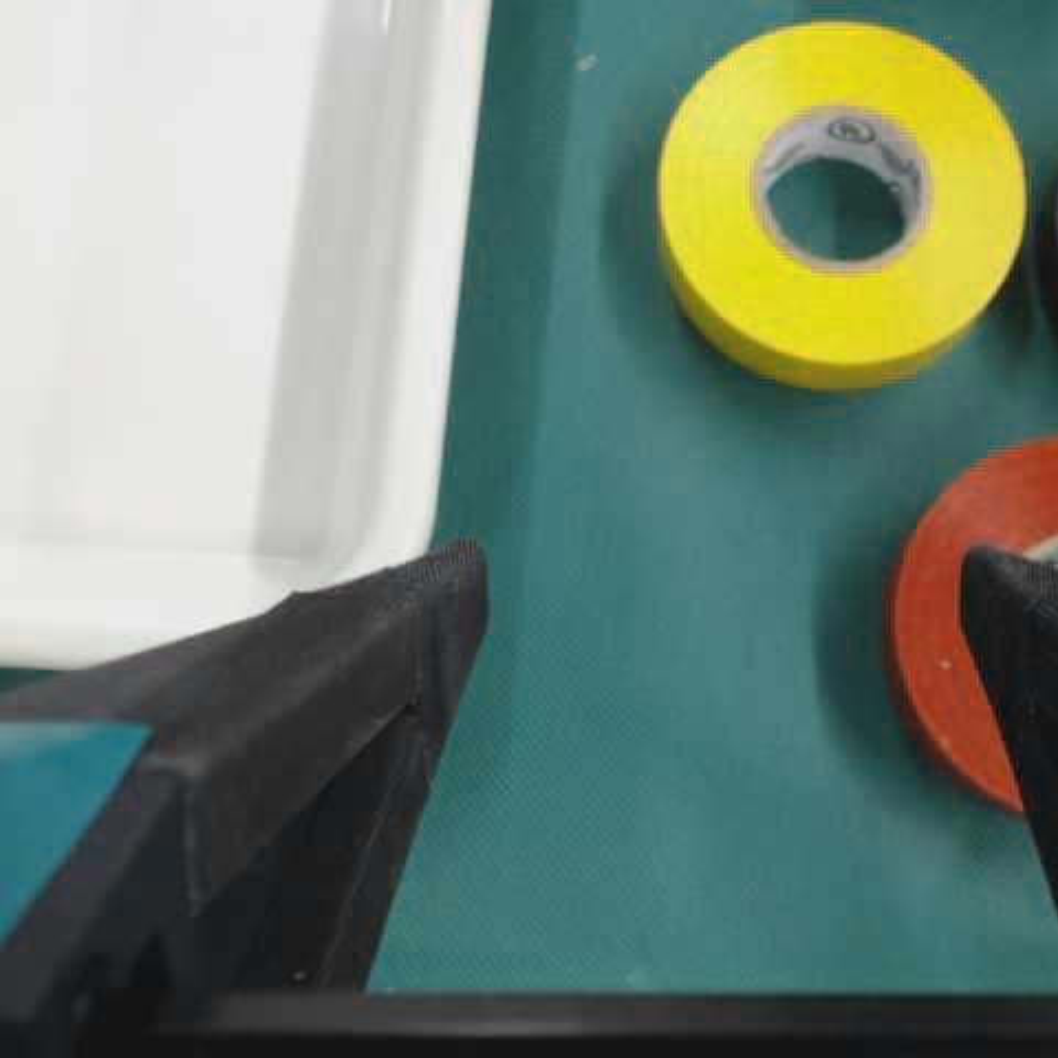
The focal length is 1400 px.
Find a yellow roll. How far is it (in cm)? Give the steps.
Pixel: (869, 98)
Edge pixels: (660, 206), (1023, 206)
Span in pixels = 1023 - 660 = 363 px
Physical span ≈ 7.4 cm
Depth = focal length * physical span / span in pixels = 1400 * 7.4 / 363 = 28.5 cm
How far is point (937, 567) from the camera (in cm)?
26.8
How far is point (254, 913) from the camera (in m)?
0.12
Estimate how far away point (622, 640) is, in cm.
27.9
